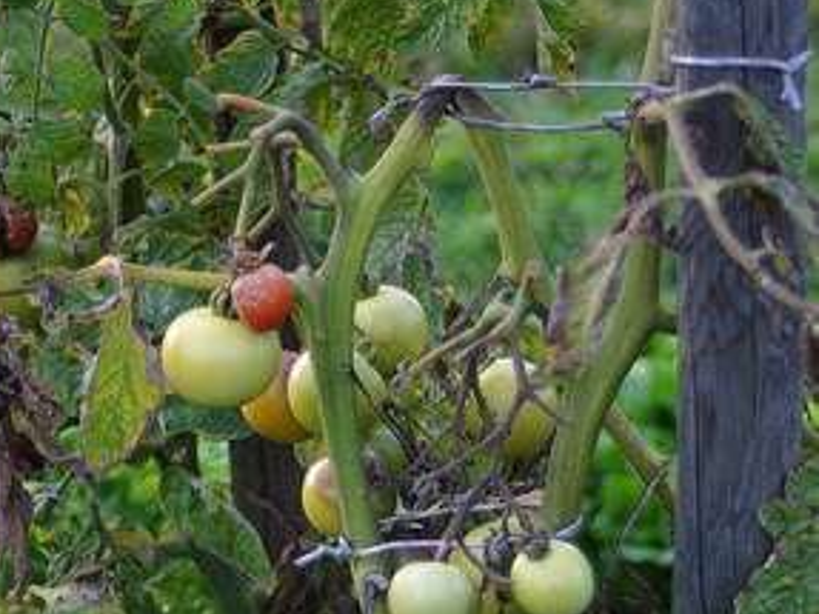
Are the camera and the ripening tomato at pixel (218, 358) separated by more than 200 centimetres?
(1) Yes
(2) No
2
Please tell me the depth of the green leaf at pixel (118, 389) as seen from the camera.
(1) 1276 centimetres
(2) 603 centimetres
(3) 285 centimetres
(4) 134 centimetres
4
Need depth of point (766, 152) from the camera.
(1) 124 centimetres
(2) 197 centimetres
1
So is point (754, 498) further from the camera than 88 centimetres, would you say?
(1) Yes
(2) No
1
